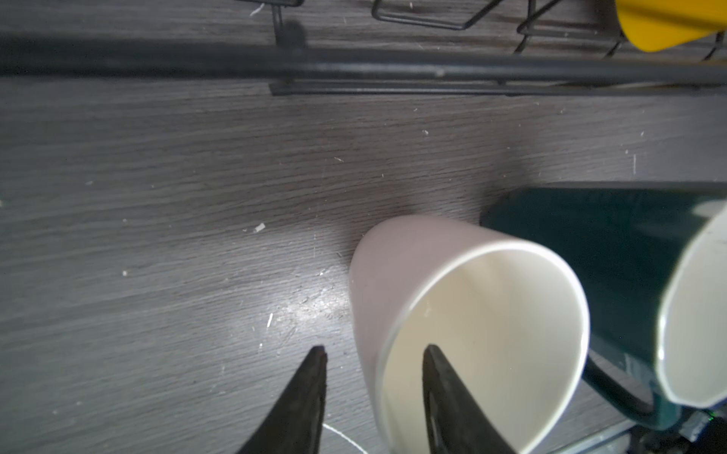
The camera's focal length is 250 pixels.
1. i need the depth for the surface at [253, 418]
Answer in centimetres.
17.2 centimetres
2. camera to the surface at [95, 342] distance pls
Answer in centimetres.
14.1 centimetres
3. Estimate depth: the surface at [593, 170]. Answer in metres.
0.216 metres
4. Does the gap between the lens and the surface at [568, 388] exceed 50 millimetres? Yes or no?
yes
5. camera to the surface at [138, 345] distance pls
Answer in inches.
5.8 inches
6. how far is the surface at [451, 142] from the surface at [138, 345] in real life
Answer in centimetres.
22.7 centimetres
